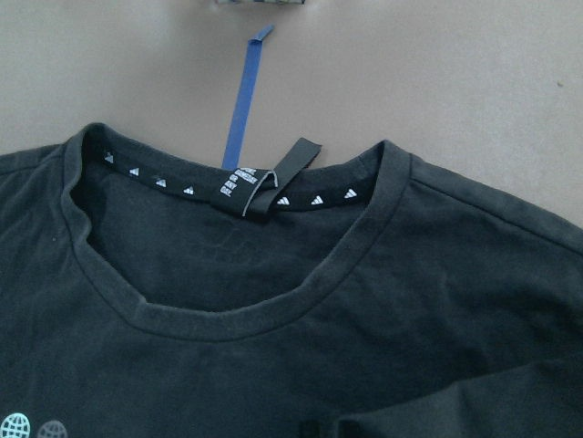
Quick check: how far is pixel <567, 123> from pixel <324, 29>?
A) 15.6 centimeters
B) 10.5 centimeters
A) 15.6 centimeters
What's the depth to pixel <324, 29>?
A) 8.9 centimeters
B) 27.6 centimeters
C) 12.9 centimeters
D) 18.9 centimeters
B) 27.6 centimeters
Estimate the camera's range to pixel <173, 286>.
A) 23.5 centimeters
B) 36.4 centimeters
A) 23.5 centimeters
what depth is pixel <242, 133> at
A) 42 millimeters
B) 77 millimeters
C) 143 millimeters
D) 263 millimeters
D) 263 millimeters
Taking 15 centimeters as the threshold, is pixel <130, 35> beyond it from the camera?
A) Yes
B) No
A) Yes
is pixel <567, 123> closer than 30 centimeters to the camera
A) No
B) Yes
B) Yes
